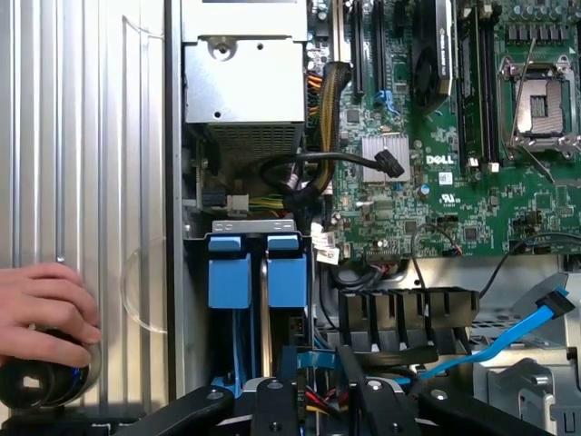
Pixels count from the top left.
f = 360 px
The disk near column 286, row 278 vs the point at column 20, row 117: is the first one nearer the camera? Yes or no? Yes
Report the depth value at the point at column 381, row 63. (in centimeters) 34.0
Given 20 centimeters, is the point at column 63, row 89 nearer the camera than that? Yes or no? No
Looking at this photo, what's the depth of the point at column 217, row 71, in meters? 0.190
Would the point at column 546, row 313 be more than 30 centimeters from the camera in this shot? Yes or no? No
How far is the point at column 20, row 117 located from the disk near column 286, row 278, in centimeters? 34.3
